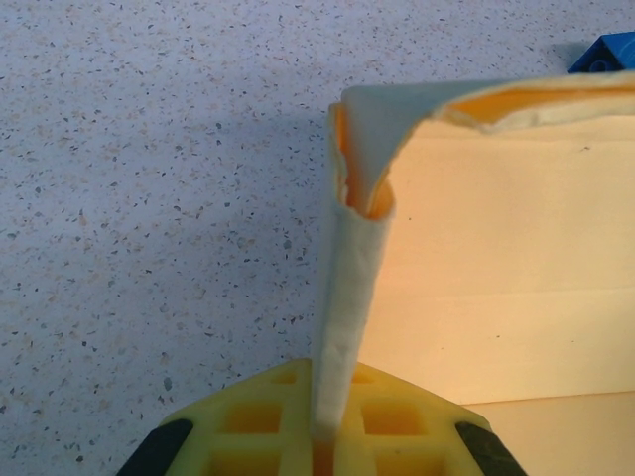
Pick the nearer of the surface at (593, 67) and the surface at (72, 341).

the surface at (72, 341)

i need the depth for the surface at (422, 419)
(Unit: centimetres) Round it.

about 6 cm

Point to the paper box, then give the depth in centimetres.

(496, 278), 10 cm

